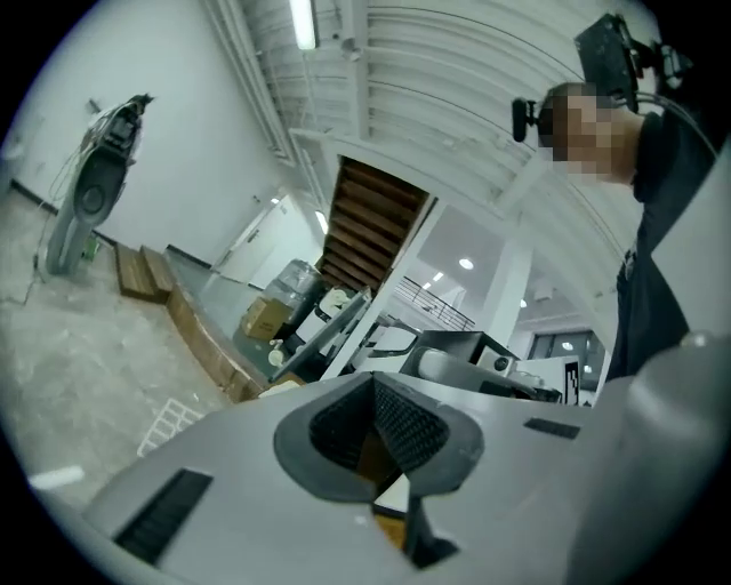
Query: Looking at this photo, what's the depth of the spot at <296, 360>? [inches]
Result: 50.0in
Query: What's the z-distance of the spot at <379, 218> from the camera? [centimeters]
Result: 238.2cm
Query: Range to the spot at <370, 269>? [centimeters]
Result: 292.9cm
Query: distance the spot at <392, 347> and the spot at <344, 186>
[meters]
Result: 2.234m
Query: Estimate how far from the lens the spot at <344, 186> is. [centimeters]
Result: 227.1cm
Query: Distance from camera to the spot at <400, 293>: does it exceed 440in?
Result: Nope
